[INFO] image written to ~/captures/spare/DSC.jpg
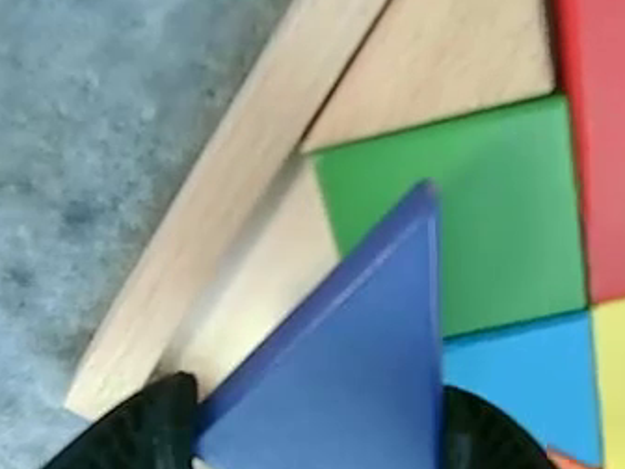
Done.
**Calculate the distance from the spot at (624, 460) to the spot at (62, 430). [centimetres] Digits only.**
9.9

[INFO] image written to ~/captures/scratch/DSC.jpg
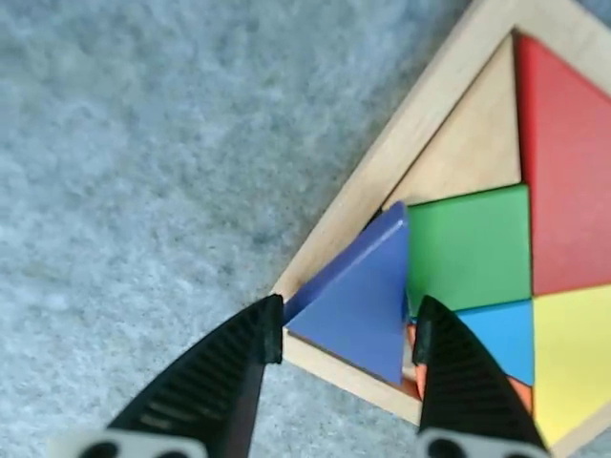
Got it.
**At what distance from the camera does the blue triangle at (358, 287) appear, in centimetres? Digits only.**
11.2

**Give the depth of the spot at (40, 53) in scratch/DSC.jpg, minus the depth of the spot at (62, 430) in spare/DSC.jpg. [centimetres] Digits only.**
-4.4

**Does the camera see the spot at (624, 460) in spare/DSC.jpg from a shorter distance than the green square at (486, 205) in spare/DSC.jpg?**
no

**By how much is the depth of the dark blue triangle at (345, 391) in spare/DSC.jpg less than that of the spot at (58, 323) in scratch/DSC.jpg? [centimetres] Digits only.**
3.3

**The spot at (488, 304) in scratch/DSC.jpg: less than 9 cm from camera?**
no

